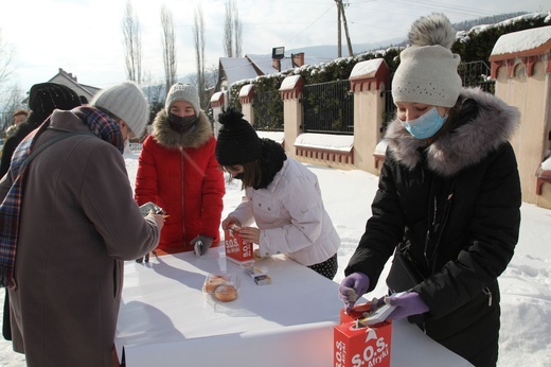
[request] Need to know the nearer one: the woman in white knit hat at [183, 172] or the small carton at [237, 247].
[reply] The small carton
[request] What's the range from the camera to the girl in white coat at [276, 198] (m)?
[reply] 2.64 m
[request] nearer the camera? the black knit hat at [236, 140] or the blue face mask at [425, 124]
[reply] The blue face mask
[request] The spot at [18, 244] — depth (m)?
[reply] 1.98 m
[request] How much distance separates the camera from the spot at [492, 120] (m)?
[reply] 1.92 m
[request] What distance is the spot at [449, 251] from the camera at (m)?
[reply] 1.96 m
